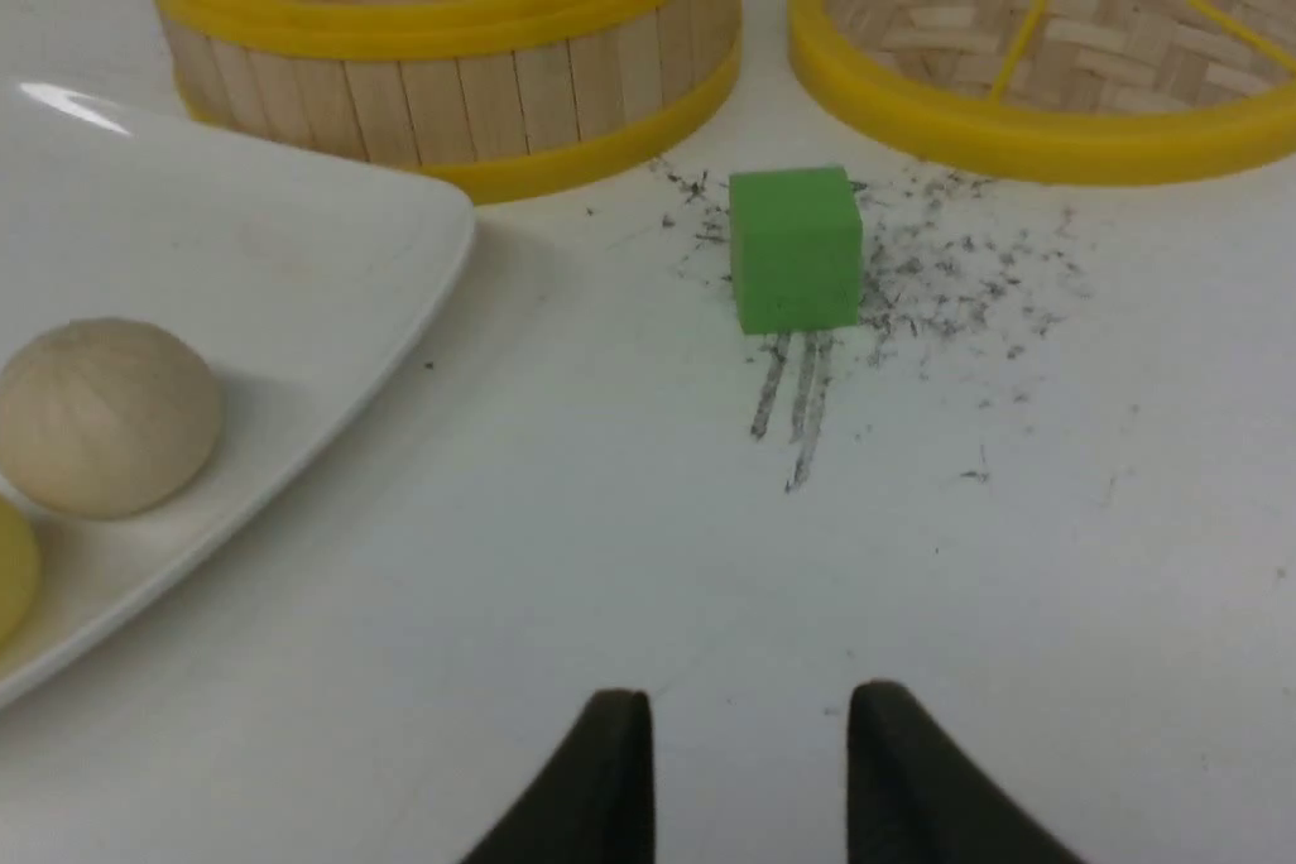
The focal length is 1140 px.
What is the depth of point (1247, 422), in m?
0.310
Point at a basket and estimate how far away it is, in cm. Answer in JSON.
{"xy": [516, 96], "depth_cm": 37.5}
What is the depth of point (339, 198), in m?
0.374
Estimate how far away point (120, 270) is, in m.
0.368
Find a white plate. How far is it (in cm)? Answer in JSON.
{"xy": [66, 206], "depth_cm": 39.5}
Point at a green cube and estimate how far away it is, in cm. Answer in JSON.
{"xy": [796, 216], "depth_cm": 32.7}
